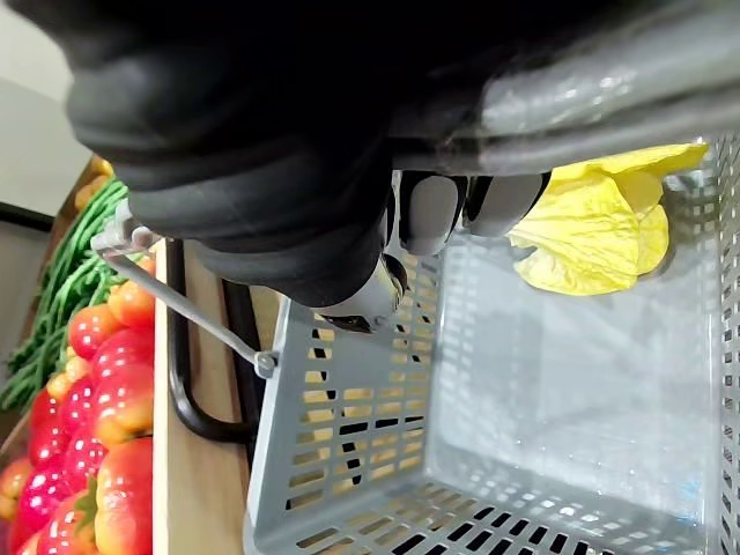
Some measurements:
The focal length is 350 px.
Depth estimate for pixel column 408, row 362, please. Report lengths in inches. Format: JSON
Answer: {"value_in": 12.8}
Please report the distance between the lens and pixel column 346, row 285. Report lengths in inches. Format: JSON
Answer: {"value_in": 3.3}
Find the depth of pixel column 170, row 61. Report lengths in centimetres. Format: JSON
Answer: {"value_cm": 3.9}
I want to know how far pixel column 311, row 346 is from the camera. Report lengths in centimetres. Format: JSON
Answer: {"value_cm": 24.5}
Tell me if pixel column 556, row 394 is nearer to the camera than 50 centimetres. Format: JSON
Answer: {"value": true}
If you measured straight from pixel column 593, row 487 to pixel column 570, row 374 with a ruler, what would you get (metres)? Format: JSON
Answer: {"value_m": 0.083}
